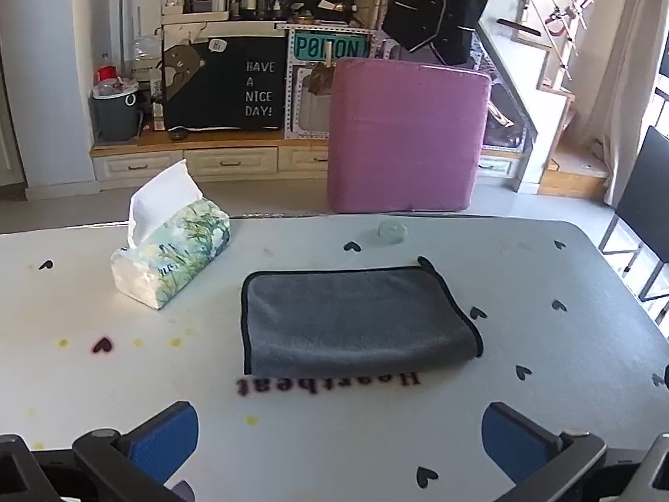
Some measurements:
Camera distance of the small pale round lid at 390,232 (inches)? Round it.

approximately 29 inches

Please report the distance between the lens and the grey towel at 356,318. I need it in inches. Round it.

approximately 23 inches

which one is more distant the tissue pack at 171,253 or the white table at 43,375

the tissue pack

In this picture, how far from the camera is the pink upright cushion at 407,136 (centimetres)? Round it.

approximately 193 centimetres

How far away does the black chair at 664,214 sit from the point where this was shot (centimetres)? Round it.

approximately 147 centimetres

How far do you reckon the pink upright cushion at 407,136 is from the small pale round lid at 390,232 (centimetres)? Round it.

approximately 138 centimetres

